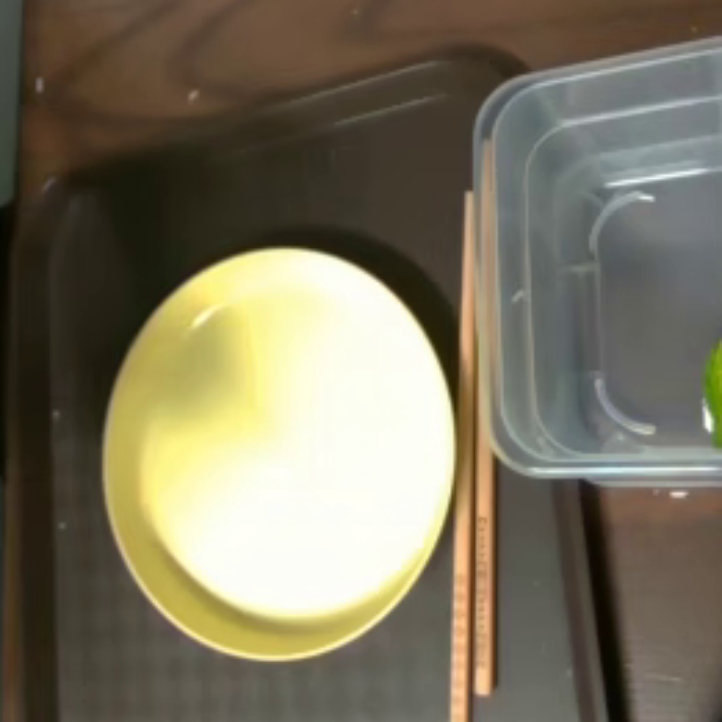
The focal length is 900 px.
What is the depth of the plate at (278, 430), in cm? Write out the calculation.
Physical size ≈ 19.0 cm
Opposite edges: (279, 250), (279, 659)
Size in pixels = 659 - 250 = 409 px
Distance from the camera = focal length × physical size / size in pixels = 900 × 19.0 / 409 = 41.8 cm
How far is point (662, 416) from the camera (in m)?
0.36
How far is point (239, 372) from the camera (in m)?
0.44
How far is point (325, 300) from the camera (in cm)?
42.6
